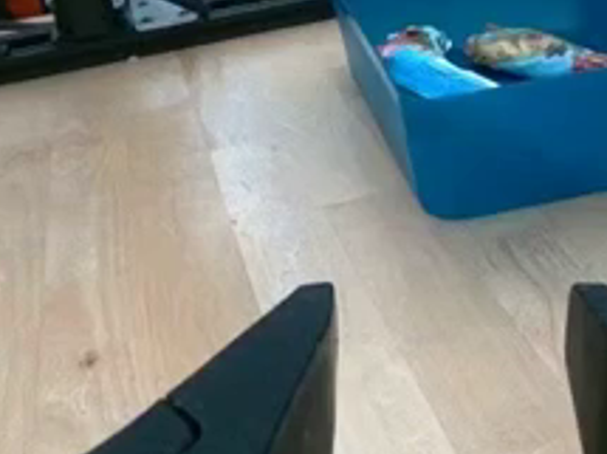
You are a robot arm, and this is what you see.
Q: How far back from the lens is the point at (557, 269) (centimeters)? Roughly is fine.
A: 40 centimeters
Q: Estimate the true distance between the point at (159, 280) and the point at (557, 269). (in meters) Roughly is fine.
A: 0.18 meters
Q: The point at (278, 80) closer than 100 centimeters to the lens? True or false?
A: True
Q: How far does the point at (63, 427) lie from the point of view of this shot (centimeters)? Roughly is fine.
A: 36 centimeters
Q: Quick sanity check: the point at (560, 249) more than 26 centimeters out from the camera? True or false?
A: True
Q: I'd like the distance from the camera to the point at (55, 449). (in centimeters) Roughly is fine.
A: 35 centimeters
